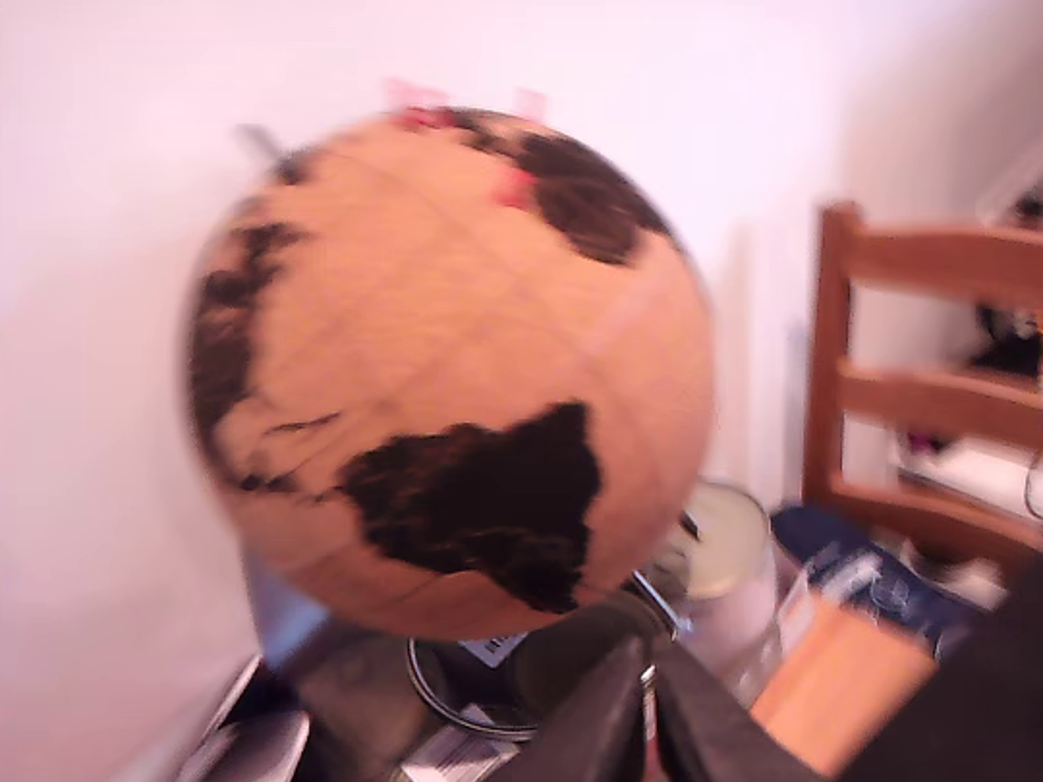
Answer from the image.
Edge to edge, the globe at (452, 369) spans 20.7 centimetres.
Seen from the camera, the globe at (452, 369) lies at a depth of 30.1 centimetres.
